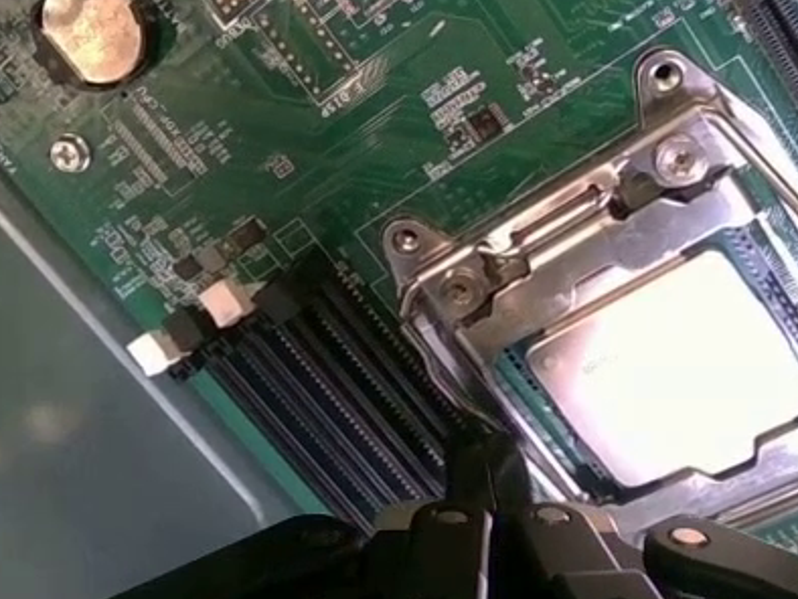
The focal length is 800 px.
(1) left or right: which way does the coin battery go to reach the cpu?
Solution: Right.
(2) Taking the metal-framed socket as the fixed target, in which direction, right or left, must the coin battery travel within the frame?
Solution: Right.
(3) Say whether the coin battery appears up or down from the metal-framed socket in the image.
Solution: Up.
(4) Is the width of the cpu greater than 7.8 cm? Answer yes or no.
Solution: No.
